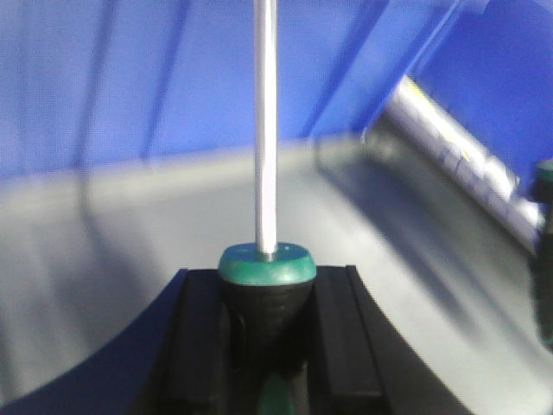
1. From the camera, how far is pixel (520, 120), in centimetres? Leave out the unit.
46.7
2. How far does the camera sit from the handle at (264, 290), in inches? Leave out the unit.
3.6
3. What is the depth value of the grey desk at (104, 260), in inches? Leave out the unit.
8.6
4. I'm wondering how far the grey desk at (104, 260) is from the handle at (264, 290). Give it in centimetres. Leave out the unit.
15.4
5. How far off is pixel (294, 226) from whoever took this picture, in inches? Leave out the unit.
11.2
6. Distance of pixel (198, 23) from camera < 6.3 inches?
no
